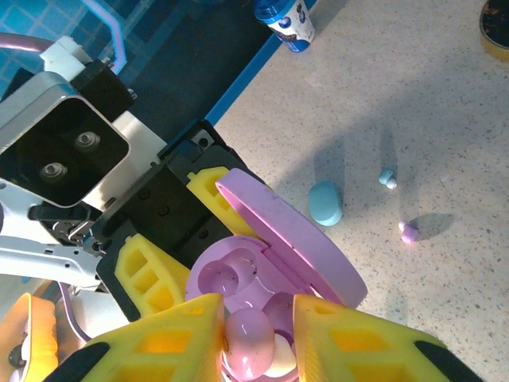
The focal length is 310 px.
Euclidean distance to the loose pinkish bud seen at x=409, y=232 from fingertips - 294 millimeters
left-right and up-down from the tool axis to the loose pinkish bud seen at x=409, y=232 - 165 millimeters right, 114 millimeters down
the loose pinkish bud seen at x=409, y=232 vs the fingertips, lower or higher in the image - higher
